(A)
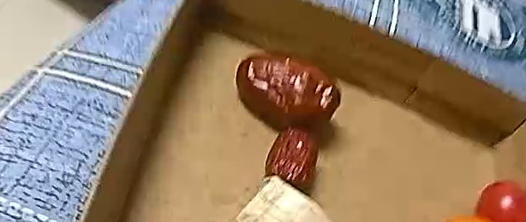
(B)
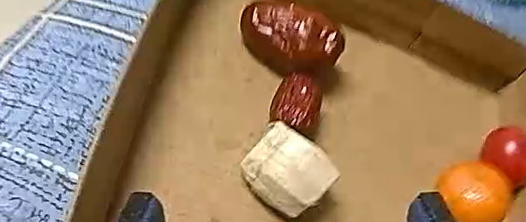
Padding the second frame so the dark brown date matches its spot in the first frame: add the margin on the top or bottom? top
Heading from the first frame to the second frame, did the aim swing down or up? down
